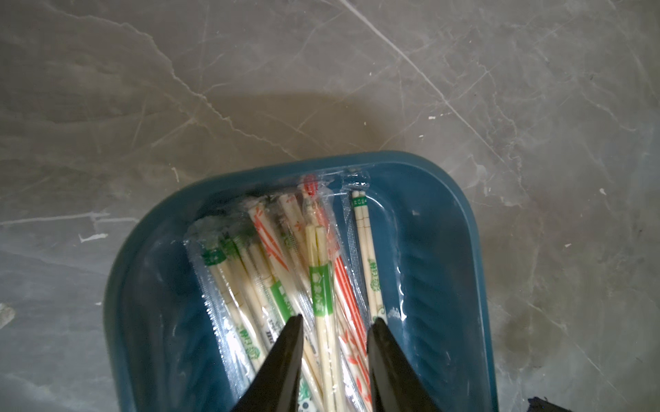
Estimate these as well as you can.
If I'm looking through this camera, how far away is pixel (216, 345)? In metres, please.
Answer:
0.136 m
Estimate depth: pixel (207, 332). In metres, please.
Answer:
0.130 m
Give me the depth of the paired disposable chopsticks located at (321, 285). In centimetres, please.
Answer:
12.2 cm
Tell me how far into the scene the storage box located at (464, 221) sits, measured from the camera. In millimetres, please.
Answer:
116 mm
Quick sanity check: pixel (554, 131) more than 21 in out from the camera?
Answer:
nope
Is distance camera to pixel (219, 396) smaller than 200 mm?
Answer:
yep
